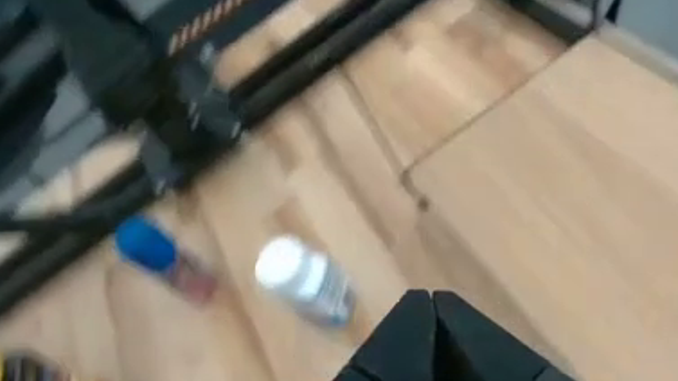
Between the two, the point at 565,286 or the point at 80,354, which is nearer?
the point at 565,286

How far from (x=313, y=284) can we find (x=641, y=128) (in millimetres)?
265

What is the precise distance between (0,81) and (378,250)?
755 millimetres

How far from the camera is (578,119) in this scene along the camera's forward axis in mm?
435

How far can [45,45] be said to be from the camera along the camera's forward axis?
98.8 cm

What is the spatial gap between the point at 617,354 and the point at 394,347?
0.30m

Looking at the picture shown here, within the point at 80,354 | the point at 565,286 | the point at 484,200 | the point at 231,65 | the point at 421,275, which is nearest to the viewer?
the point at 565,286

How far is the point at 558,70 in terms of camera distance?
1.548 ft

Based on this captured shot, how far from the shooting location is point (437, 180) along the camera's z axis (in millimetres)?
465

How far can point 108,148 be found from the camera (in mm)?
822

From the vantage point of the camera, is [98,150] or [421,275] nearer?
[421,275]

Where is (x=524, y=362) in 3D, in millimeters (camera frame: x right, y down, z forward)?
(24, 22, 73)

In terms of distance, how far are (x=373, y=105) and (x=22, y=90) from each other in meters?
0.63

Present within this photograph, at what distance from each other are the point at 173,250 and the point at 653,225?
1.277 feet

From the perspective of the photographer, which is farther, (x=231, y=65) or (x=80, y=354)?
(x=231, y=65)

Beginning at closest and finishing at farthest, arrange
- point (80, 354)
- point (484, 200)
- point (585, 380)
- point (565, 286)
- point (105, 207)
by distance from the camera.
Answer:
point (585, 380)
point (565, 286)
point (484, 200)
point (80, 354)
point (105, 207)

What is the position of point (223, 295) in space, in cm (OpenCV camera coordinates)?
(-10.9, 10.1, 56.5)

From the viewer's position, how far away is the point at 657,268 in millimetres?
345

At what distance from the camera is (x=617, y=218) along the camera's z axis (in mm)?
375

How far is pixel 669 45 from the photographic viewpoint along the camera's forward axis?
1.47 m

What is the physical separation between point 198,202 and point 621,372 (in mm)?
478

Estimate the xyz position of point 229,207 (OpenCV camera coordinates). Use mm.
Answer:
(-116, 19, 636)

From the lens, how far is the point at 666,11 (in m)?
1.53
